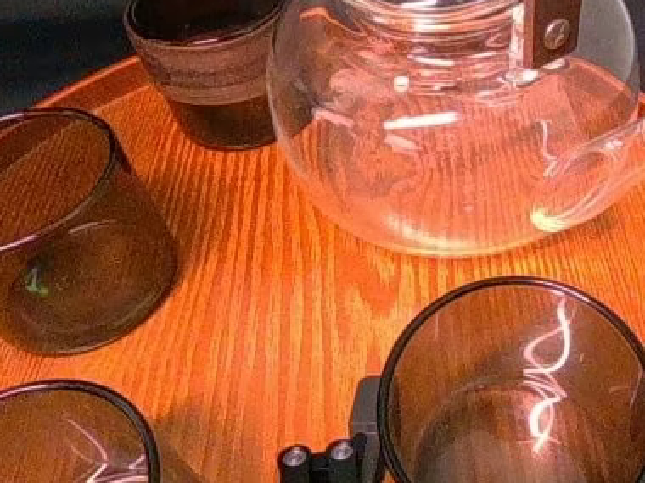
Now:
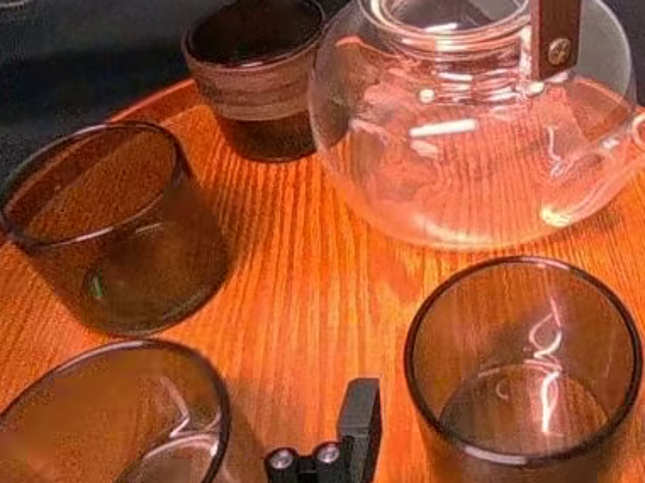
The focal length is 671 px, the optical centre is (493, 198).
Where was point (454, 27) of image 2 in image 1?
[433, 4]
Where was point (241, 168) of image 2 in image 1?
[196, 157]
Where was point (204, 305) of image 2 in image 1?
[152, 315]
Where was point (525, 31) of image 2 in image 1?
[517, 9]
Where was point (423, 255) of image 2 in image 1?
[398, 260]
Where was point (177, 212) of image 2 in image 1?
[116, 211]
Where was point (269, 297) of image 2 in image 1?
[223, 307]
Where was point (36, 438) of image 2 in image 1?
out of view
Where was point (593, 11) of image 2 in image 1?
out of view
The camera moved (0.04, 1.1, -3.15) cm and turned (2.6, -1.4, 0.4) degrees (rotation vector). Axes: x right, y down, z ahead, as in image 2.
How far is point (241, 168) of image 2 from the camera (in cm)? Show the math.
Match in image 1: (196, 157)
Lens distortion: small
Corrected for the turn = (196, 157) rotated by (-2.6, 1.4, -0.4) degrees = (216, 190)
Shift in x = 216 - 241 = -25 px
Pixels from centre = 216 - 493 = -277 px
Depth = (focal length · move right - pixels from centre · move ahead) / shift = (671 · 0.04 - (-277) · (-3.15)) / (-25) = (26.84 - 872.55) / (-25) = -845.71 / (-25) = 33.8 cm
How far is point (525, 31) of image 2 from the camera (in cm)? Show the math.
Match in image 1: (517, 9)
Lens distortion: small
Corrected for the turn = (517, 9) rotated by (-2.6, 1.4, -0.4) degrees = (532, 41)
Shift in y = 41 - 31 = 10 px
Pixels from centre = 41 - 198 = -157 px
Depth = (focal length · move down - pixels from centre · move ahead) / shift = (671 · 1.1 - (-157) · (-3.15)) / 10 = (738.1 - 494.55) / 10 = 243.55 / 10 = 24.4 cm
